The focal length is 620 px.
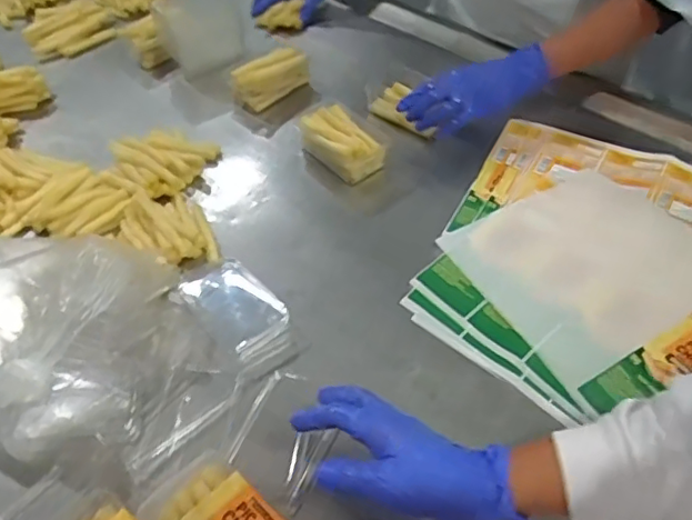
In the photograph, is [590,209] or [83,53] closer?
[590,209]

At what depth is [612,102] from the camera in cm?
82.9

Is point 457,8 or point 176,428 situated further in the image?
point 457,8

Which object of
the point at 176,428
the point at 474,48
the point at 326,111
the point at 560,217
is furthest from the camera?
the point at 474,48

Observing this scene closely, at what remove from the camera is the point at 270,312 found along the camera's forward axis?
63.7 cm

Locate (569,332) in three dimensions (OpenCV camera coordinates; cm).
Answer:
(21.8, 7.1, 60.7)

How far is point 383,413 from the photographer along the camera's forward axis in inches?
18.05

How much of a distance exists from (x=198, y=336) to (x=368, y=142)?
1.021 feet

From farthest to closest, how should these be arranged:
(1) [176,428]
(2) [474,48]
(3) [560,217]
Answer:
(2) [474,48]
(3) [560,217]
(1) [176,428]

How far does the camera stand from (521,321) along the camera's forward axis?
0.625 m

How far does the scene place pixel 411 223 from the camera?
0.743 metres

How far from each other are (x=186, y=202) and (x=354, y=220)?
0.206 m

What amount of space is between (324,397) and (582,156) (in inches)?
19.26

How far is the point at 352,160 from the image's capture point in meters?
0.752

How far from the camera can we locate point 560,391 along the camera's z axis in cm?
58.4

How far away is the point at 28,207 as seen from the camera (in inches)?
29.02

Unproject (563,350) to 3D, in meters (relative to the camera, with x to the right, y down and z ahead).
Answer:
(0.210, 0.088, 0.601)

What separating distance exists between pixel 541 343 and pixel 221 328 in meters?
0.316

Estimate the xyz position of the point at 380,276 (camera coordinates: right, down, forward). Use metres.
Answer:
(0.038, 0.018, 0.683)

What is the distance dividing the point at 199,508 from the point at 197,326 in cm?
23.8

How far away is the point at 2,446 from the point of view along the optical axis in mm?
547

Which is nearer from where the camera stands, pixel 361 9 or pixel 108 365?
pixel 108 365
